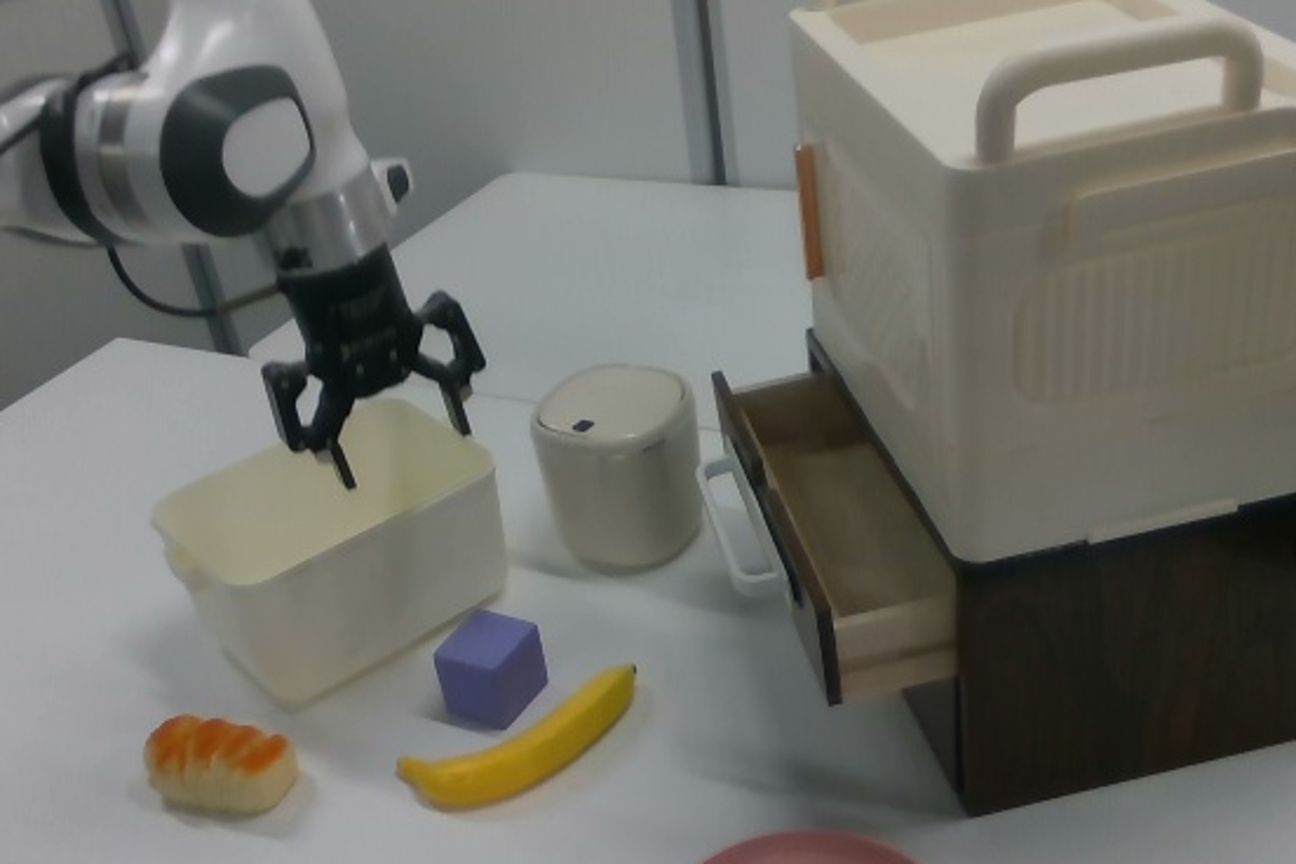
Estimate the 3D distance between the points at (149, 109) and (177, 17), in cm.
7.4
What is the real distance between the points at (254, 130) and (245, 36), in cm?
6.2
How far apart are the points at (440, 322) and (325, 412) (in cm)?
10.2
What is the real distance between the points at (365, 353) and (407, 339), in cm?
3.1
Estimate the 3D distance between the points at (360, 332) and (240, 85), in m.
0.190
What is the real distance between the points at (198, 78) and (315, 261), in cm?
14.6
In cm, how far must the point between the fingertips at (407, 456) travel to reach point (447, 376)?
6.9
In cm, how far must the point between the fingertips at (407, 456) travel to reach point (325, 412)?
7.0
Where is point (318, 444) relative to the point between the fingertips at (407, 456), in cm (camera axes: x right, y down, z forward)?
-5.3, -0.7, -4.7
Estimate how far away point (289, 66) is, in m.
0.840
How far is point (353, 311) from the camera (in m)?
0.931
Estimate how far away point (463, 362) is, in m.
1.021
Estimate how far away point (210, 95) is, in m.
0.783
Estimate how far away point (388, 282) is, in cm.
94.3
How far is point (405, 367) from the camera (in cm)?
99.5
